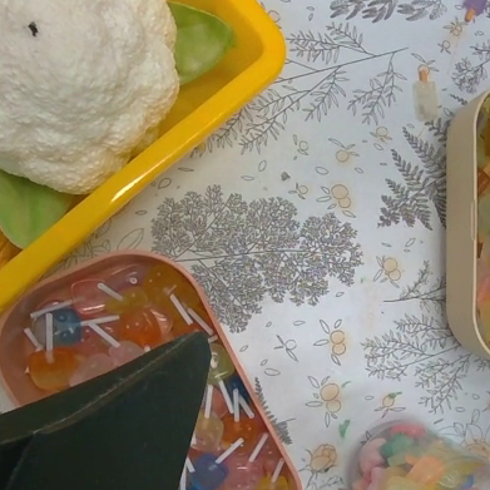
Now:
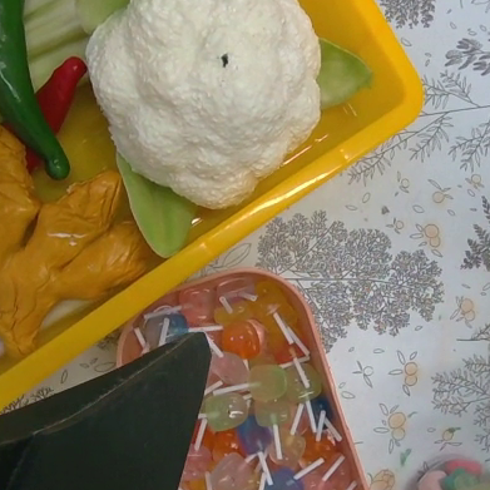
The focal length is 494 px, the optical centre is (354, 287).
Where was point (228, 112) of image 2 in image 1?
[49, 84]
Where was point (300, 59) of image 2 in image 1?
[131, 21]
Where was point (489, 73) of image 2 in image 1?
[381, 19]
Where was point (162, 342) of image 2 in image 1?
[49, 341]
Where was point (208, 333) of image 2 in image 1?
[104, 325]
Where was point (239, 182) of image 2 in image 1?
[96, 161]
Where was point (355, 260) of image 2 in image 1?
[259, 231]
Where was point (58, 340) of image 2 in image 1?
out of view
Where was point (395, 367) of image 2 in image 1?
[320, 338]
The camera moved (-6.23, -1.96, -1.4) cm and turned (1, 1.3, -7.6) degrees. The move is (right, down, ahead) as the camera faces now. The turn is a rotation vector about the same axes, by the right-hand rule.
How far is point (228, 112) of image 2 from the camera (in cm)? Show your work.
In image 1: (49, 84)
Lens distortion: too large to triangulate
Depth by eye ~ 20.9 cm
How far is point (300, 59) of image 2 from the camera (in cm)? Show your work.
In image 1: (131, 21)
Lens distortion: small
Without the rotation = (131, 21) rotated by (-1, -1.3, 7.6) degrees = (156, 2)
Shift in x = 156 - 300 = -144 px
Pixels from centre = 156 - 354 = -198 px
Depth = (focal length * move right - pixels from centre * move ahead) / shift = (494 * (-6.23) - (-198) * (-1.4)) / (-144) = (-3077.62 - 277.2) / (-144) = -3354.82 / (-144) = 23.3 cm
